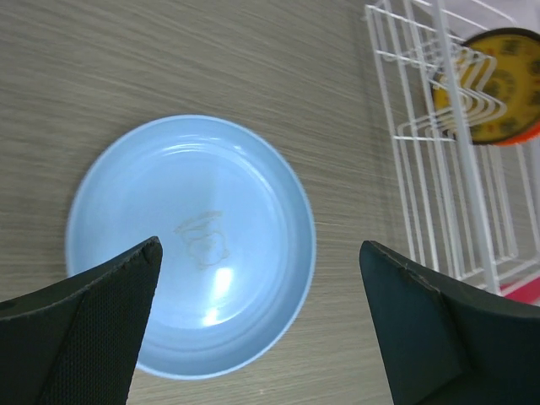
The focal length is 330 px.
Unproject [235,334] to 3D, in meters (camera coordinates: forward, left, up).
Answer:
(0.274, 0.029, -0.108)

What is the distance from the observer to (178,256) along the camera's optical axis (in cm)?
26.2

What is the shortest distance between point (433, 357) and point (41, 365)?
0.304 feet

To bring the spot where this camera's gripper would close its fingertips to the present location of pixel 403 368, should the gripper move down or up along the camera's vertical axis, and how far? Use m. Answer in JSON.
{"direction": "down", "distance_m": 0.034}

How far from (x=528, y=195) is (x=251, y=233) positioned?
24.15 inches

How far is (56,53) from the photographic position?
0.239 m

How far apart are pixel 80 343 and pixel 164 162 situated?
0.194m

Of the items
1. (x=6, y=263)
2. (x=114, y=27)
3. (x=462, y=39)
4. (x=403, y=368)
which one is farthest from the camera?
(x=462, y=39)

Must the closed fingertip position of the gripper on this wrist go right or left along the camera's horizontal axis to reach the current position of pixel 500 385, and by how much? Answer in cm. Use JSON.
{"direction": "right", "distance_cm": 5.0}

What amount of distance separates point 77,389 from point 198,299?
0.186 meters

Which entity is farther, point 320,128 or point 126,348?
point 320,128

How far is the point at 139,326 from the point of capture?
0.122 metres

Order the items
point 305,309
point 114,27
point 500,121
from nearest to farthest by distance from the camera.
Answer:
point 114,27 → point 305,309 → point 500,121

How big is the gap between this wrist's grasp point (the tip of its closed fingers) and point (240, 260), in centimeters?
14.4

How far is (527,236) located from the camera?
0.612m

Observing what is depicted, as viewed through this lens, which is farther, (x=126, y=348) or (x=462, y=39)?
(x=462, y=39)

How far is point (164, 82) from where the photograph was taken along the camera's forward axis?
0.280m

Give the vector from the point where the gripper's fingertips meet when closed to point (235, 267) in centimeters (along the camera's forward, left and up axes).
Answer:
(13.6, 2.7, -3.7)

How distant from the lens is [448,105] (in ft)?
1.592

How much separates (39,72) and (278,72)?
0.694ft

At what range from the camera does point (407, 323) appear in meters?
0.101

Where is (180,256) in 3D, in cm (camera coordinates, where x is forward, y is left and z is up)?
(26.3, 7.2, -4.2)

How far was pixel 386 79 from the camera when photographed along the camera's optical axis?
44.7 cm

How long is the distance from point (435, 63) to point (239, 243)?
1.448ft

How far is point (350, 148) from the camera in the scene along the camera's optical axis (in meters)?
0.390

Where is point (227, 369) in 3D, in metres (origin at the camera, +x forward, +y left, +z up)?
(0.248, 0.033, -0.125)

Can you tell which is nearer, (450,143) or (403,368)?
(403,368)
